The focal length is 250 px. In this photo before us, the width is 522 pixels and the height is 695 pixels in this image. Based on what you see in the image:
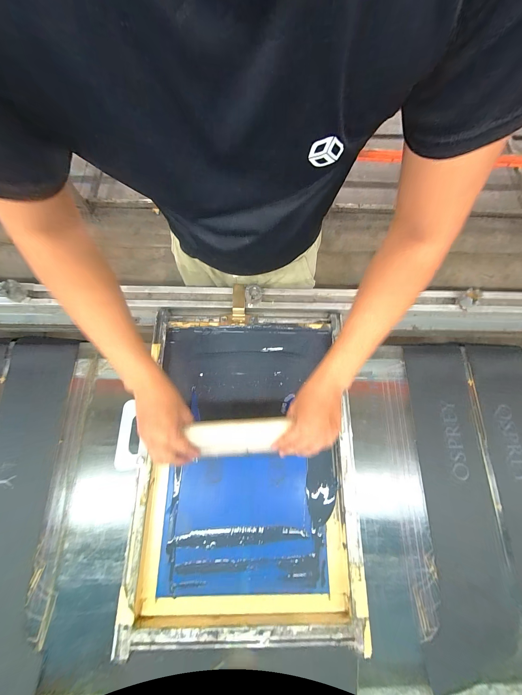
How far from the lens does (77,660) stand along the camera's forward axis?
0.394 metres

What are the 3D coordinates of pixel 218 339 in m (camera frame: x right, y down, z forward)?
(-0.093, -0.019, 0.554)

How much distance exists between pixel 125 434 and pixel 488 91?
595mm

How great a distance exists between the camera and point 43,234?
11.31 inches

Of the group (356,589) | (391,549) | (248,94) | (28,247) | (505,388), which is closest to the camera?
(248,94)

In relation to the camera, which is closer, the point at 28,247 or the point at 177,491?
the point at 28,247

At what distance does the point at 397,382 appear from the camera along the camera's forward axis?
0.546 metres

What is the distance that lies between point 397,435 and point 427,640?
31.8cm

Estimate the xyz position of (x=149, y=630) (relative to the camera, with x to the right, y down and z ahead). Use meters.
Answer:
(-0.172, 0.438, 0.388)

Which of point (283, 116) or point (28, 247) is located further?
point (28, 247)

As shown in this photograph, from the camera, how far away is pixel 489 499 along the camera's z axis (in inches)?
19.00

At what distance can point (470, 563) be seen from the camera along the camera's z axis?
0.444 meters

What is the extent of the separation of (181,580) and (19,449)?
42.5 centimetres

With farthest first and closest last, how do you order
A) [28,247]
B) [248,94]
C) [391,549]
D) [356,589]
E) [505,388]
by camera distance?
[505,388]
[391,549]
[356,589]
[28,247]
[248,94]

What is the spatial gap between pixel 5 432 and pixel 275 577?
591 mm

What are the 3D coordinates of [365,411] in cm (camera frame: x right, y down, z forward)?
(21.8, 13.5, 52.5)

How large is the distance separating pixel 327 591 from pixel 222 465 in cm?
27.0

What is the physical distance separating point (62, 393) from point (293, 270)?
63.2cm

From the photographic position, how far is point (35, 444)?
1.817 ft

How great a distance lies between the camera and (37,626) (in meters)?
0.399

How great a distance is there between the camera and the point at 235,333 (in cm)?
55.8

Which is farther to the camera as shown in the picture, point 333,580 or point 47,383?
point 47,383

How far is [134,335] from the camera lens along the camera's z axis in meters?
0.368
